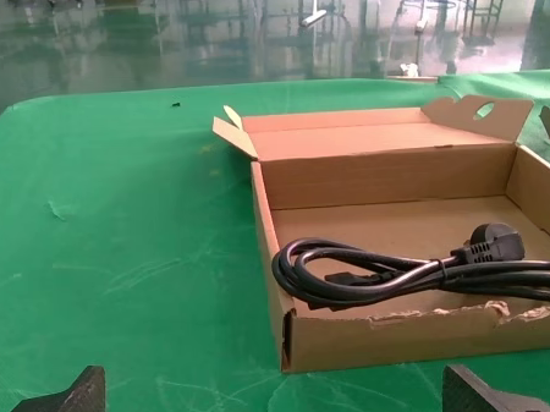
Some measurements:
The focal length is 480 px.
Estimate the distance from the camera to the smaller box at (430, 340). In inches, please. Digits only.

11.7

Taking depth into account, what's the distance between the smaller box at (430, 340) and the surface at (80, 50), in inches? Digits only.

139.0

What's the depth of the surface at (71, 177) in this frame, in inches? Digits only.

20.3

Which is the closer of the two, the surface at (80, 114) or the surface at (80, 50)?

surface at (80, 114)

